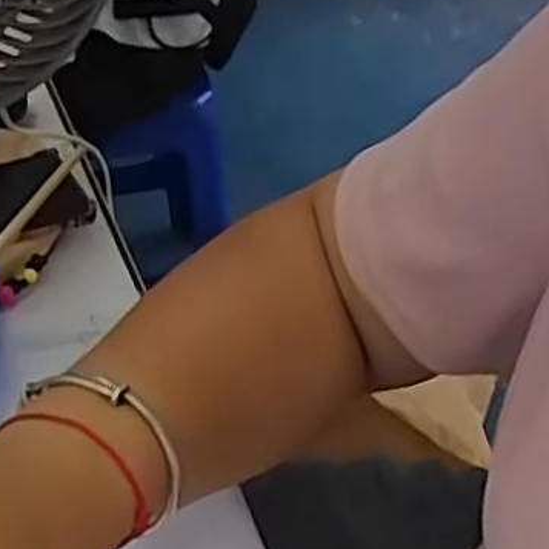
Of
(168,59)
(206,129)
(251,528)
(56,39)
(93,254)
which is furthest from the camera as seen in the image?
(206,129)

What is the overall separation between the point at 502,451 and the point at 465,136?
11.2 centimetres

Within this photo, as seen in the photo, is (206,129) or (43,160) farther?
(206,129)

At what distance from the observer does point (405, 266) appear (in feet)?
1.129

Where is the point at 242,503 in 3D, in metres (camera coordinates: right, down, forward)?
(-0.014, 0.091, 0.373)

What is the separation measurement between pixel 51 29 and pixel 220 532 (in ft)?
0.865

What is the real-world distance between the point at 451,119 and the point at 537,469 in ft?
0.427

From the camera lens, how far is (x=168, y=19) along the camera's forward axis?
1.196m

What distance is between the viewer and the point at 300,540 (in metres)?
0.461

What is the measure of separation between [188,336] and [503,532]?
4.93 inches

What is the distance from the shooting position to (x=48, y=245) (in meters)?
0.540

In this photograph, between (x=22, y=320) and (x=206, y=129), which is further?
(x=206, y=129)

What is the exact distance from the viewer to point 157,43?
120.6 centimetres

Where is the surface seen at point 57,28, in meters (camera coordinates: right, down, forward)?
(-0.112, -0.127, 0.463)

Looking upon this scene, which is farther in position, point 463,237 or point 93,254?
point 93,254

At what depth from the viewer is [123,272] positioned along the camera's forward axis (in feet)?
1.773

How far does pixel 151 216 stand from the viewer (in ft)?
6.159

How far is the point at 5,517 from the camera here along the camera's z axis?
0.745 feet

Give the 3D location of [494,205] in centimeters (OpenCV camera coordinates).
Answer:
(7.6, -2.4, 33.5)

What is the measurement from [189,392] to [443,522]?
20.8 cm

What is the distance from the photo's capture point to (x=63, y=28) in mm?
465

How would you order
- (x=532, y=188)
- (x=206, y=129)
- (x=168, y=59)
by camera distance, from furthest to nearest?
(x=206, y=129) > (x=168, y=59) > (x=532, y=188)
